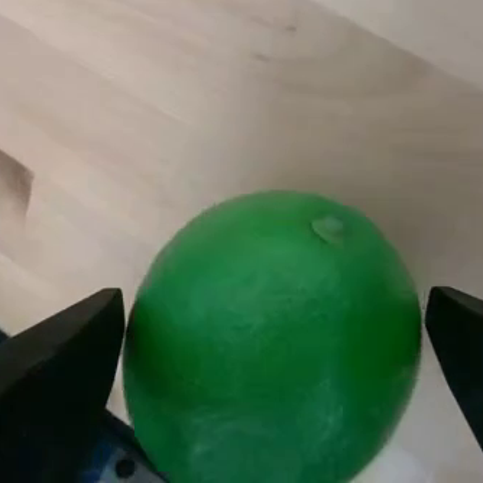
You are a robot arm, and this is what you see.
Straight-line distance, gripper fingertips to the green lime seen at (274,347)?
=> Around 0.9 inches.
